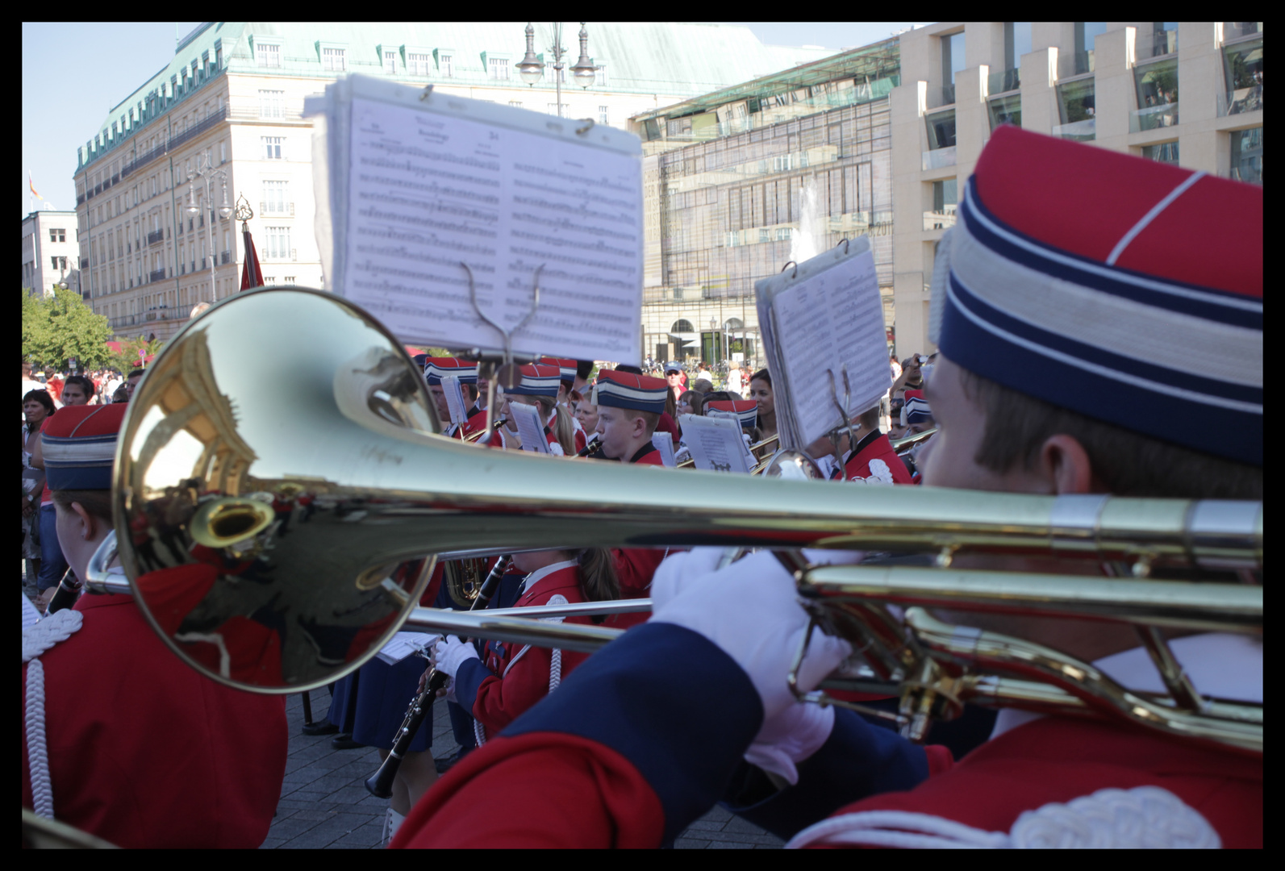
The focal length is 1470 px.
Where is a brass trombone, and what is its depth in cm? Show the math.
Position in the image: (504, 504)
Edges: (117, 459), (1259, 630)
Apparent span = √((1259 - 117)² + (630 - 459)²) = 1155 px
Real span ≈ 61.3 cm
Distance = focal length · real span / apparent span = 1470 · 61.3 / 1155 = 78.0 cm
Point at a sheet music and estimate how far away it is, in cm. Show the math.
Position in the image: (492, 230)
Edges: (335, 173), (641, 287)
Apparent span = √((641 - 335)² + (287 - 173)²) = 327 px
Real span ≈ 20.0 cm
Distance = focal length · real span / apparent span = 1470 · 20.0 / 327 = 89.9 cm
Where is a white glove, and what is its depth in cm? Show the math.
Position in the image: (747, 622)
Edges: (667, 558), (827, 732)
Apparent span = √((827 - 667)² + (732 - 558)²) = 236 px
Real span ≈ 11.8 cm
Distance = focal length · real span / apparent span = 1470 · 11.8 / 236 = 73.5 cm
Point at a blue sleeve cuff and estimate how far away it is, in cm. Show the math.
Position in the image: (660, 713)
Edges: (456, 690), (747, 747)
Apparent span = √((747 - 456)² + (747 - 690)²) = 297 px
Real span ≈ 13.9 cm
Distance = focal length · real span / apparent span = 1470 · 13.9 / 297 = 68.8 cm
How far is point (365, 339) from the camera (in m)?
0.89
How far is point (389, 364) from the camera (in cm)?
89.8
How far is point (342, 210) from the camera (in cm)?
86.7
